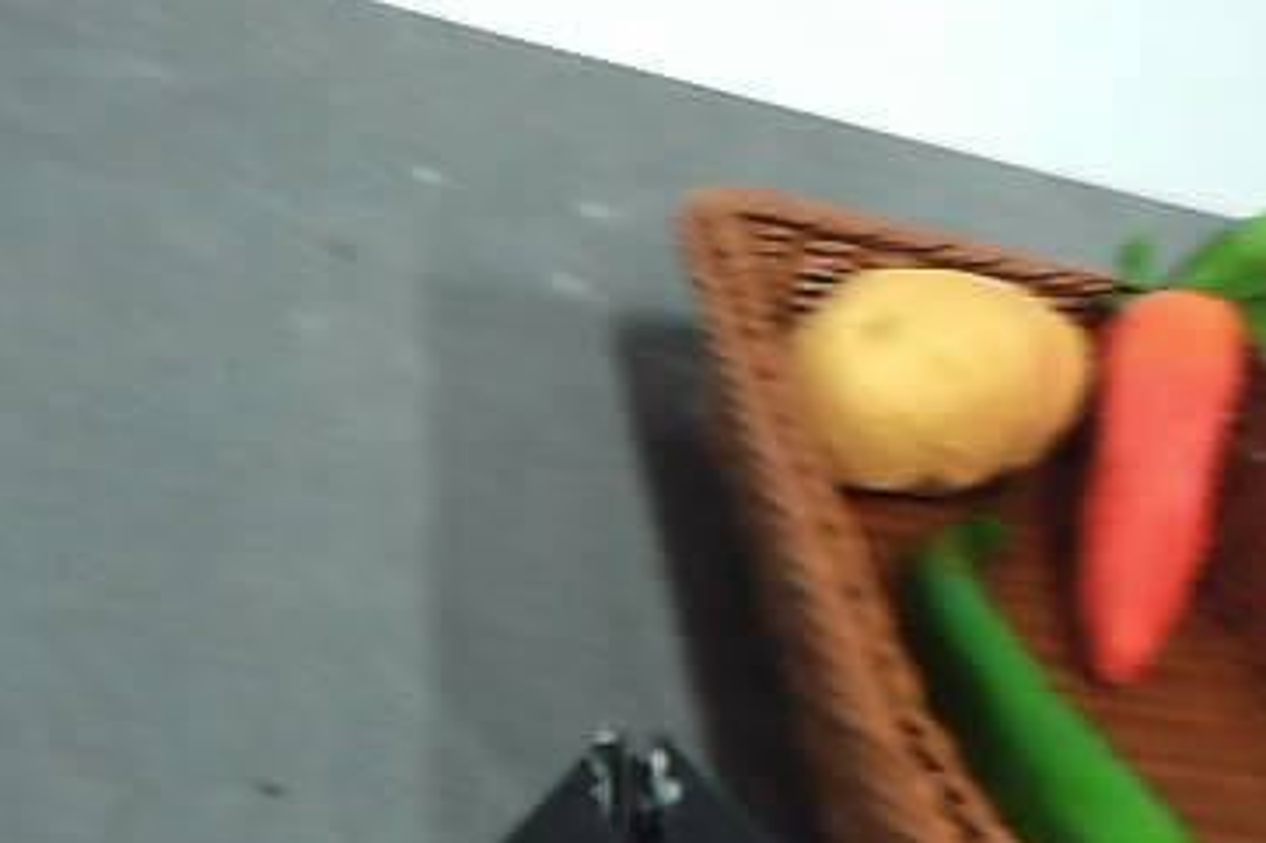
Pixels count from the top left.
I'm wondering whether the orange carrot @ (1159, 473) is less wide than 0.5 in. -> no
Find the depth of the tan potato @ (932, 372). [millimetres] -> About 420 mm.
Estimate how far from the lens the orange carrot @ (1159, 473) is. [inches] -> Close to 16.8 in.
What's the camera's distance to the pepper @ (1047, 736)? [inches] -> The depth is 12.6 in.
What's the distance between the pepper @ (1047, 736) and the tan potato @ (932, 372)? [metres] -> 0.128 m or so.
